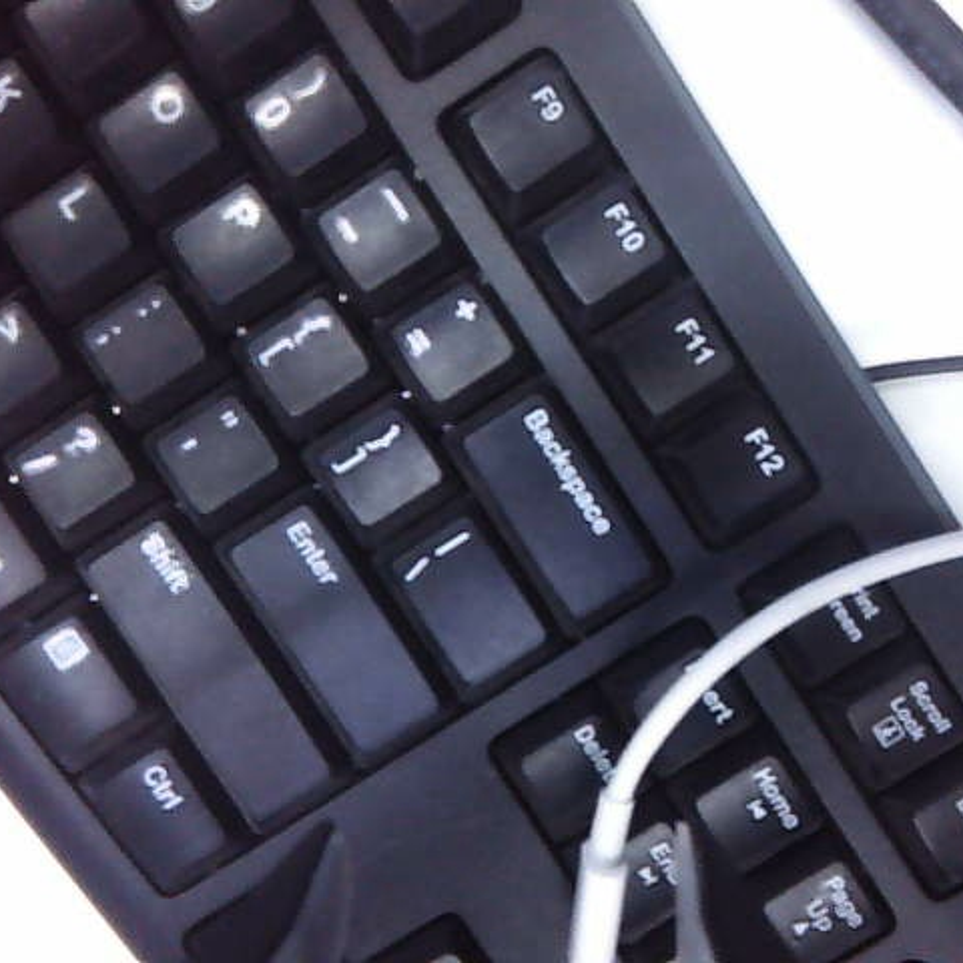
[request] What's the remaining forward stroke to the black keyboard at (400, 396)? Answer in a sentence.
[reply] The black keyboard at (400, 396) lies ahead of the gripper tips, along the gripper axis, by 2.4 in.
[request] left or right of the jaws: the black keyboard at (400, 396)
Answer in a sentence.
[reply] For alignment with the black keyboard at (400, 396), the direction of travel is left.
